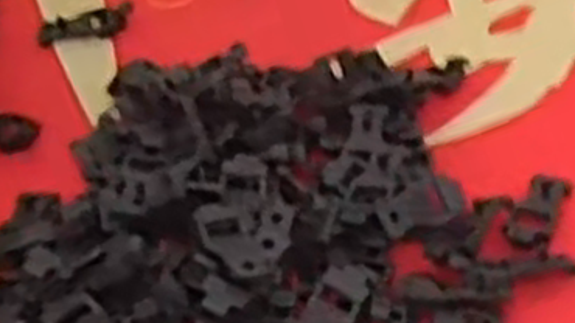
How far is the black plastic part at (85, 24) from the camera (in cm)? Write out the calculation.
Edges: (37, 35), (130, 17)
True span ≈ 5.5 cm
Span in the image = √((130 - 37)² + (35 - 17)²) = 95 px
Focal length ≈ 1180 px
Depth = focal length · true span / span in the image = 1180 · 5.5 / 95 = 68.3 cm
